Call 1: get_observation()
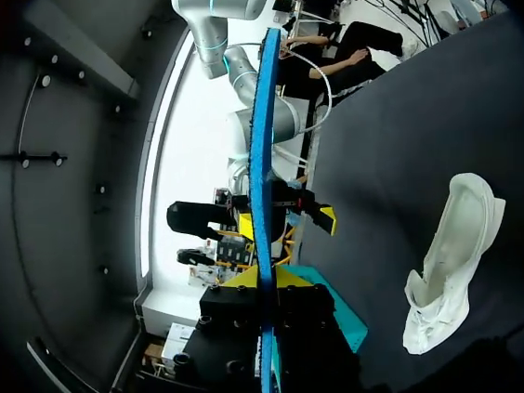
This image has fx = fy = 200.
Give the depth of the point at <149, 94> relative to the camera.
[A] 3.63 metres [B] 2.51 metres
B
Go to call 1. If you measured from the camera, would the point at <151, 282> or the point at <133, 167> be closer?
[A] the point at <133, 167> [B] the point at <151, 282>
A
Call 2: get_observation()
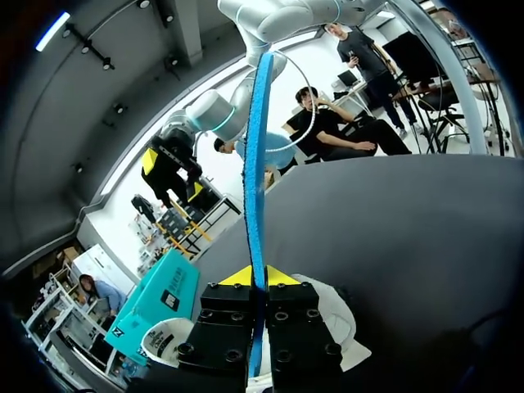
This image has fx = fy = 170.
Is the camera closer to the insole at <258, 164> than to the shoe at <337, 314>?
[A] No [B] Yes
B
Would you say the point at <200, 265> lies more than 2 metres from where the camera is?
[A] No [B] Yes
A
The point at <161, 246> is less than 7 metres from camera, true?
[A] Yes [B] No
A
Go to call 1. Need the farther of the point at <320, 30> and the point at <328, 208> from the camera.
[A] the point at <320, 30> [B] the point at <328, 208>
A
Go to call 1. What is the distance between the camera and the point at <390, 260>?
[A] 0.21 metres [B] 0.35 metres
B
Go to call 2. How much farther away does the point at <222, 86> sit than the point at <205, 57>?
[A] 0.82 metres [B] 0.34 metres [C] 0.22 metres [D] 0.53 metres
D
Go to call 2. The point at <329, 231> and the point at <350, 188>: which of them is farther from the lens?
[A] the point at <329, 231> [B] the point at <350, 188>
B
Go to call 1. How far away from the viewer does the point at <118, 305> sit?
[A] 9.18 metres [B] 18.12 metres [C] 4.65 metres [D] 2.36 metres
D
